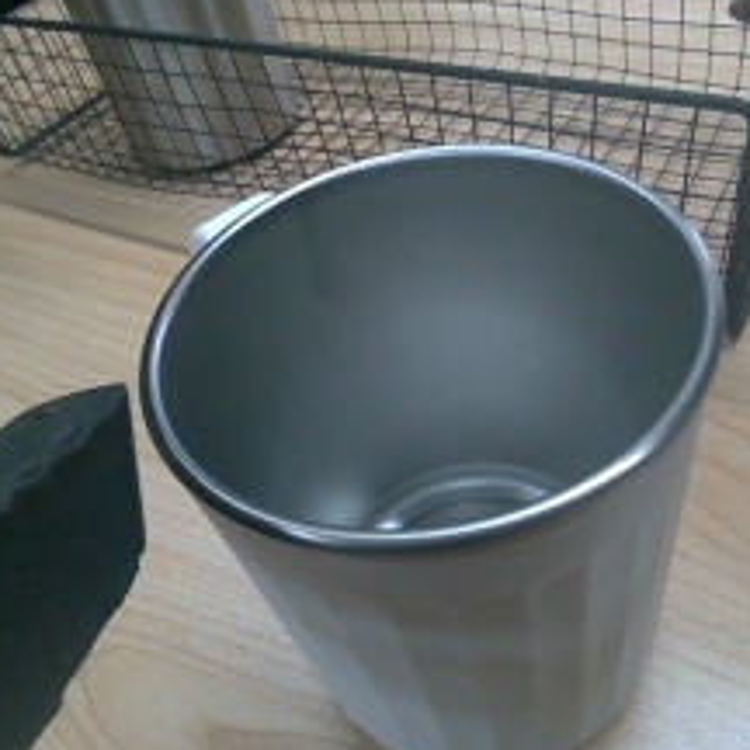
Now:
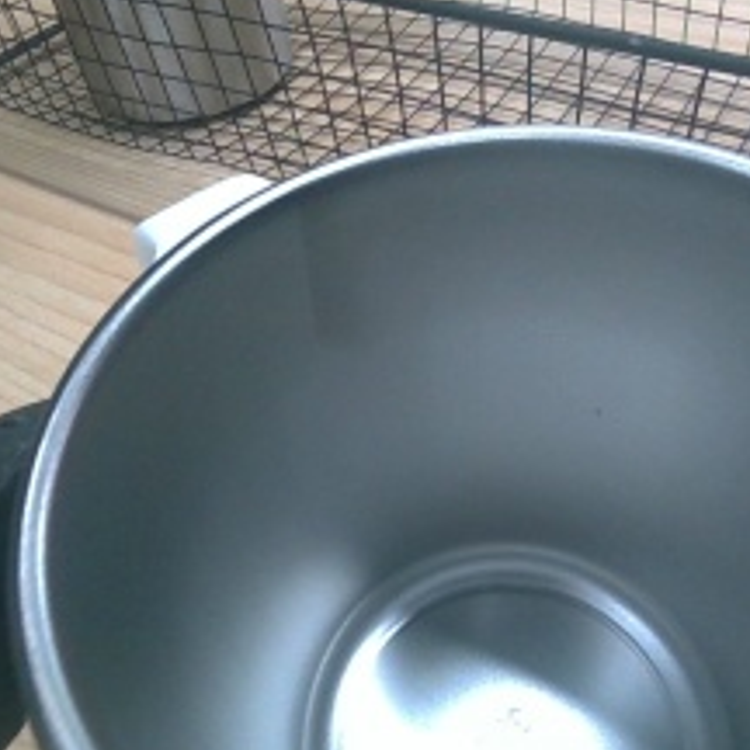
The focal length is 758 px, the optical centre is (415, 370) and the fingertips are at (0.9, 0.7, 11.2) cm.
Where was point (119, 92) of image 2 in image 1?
[157, 146]
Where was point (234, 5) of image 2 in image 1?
[246, 72]
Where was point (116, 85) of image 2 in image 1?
[154, 141]
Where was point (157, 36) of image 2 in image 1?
[186, 100]
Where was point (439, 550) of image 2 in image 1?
[419, 473]
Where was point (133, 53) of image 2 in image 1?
[167, 115]
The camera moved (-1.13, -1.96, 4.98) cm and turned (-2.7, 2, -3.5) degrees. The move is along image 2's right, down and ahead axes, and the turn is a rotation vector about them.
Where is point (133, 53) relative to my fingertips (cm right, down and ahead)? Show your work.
Same point in image 1: (167, 115)
Lens distortion: small
With the camera's turn undone = (167, 115) rotated by (2.7, -2, 3.5) degrees = (150, 55)
Disparity in x = 150 - 133 = 17 px
Pixels from centre = 150 - 415 = -265 px
Depth = (focal length · move right - pixels from centre · move ahead) / disparity = (758 · (-1.13) - (-265) · 4.98) / 17 = (-856.54 - (-1319.7)) / 17 = 463.16 / 17 = 27.2 cm
Right of the camera = (x - centre x) · depth / focal length = (133 - 415) · 27.2 / 758 = -10.1 cm
Down from the camera = (y - centre y) · depth / focal length = (53 - 370) · 27.2 / 758 = -11.4 cm
From the fingertips = (right, down, depth) - fingertips = (-10.1, -11.4, 27.2) - (0.9, 0.7, 11.2) = (-11.0, -12.1, 16.0) cm
Would the fingertips close on that exact spot? no
